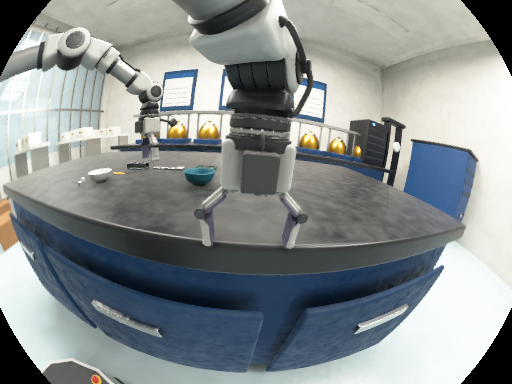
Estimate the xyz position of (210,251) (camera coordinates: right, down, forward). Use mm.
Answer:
(-62, 81, 215)

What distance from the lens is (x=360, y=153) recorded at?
244.5 centimetres

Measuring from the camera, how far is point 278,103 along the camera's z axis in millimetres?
131

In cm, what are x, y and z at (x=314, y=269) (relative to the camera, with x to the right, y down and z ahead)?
(9.2, 12.2, 23.5)

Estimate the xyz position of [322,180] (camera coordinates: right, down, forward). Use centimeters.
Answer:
(28.1, -4.9, 67.5)

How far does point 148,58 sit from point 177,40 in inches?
37.72

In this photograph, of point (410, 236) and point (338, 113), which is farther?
point (338, 113)

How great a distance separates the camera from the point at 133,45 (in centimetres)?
272.8

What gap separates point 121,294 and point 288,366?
0.658 metres

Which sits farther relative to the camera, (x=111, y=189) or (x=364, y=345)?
(x=364, y=345)

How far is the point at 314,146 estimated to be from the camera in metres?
2.353

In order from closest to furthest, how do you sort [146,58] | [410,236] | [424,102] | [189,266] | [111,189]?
1. [189,266]
2. [410,236]
3. [111,189]
4. [424,102]
5. [146,58]

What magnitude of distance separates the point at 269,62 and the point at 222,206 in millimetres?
269

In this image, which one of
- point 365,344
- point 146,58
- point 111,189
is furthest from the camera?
point 146,58

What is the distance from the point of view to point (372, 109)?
3718mm

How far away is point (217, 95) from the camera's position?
3.547m

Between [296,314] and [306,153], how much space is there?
2182mm

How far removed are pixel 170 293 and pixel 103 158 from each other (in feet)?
3.737

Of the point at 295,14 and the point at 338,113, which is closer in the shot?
the point at 295,14

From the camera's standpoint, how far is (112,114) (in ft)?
11.122

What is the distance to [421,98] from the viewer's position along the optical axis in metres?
2.151

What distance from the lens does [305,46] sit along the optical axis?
3.155m

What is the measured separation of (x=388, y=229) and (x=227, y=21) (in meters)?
0.412
